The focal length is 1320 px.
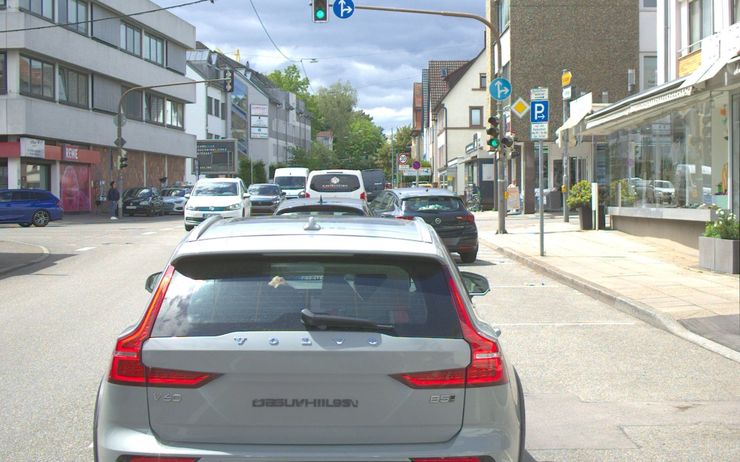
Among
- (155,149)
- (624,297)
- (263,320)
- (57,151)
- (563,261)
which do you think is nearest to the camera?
(263,320)

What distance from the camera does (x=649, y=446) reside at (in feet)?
27.7

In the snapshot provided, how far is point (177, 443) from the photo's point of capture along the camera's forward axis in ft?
16.6

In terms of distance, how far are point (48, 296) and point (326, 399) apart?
1524 cm

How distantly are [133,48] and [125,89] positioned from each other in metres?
3.04

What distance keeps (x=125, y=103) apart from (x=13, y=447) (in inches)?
2516

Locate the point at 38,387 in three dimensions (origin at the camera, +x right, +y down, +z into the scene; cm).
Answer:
(-271, 132, 1089)

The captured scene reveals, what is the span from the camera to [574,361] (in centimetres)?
1252

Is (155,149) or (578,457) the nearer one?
(578,457)

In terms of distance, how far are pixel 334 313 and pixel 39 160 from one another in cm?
5416

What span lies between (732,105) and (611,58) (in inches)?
1093

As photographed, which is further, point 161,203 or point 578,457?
point 161,203

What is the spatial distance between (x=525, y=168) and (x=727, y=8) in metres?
28.0

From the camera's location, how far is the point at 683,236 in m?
26.3

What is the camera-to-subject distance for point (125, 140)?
6899cm

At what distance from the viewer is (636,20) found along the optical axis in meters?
51.8

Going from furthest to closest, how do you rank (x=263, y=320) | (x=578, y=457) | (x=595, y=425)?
1. (x=595, y=425)
2. (x=578, y=457)
3. (x=263, y=320)

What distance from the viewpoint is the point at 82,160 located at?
210 ft

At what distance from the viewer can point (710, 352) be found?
1305cm

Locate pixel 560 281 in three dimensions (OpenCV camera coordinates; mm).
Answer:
(3164, 892, 21620)

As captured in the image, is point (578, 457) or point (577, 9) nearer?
point (578, 457)

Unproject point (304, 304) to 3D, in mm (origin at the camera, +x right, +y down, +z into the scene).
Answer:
(-339, 419, 7111)

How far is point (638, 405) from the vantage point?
9947 millimetres
